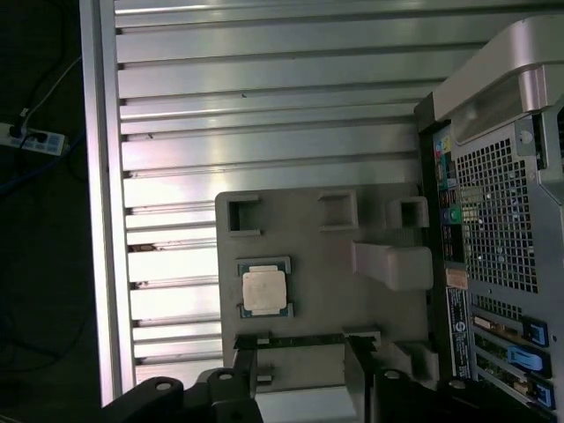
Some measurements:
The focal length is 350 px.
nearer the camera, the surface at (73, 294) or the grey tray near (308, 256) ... grey tray near (308, 256)
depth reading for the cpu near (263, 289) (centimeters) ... 34.9
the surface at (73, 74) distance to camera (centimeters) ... 117.7
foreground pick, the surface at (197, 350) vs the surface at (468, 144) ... surface at (468, 144)
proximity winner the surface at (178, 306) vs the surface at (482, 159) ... surface at (482, 159)
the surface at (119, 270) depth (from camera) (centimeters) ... 36.5
